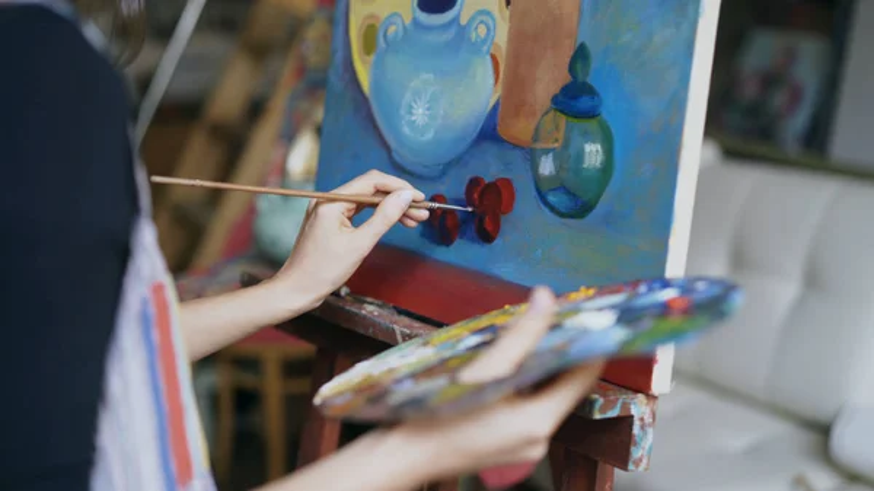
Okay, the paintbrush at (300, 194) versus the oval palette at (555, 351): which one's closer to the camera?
The oval palette.
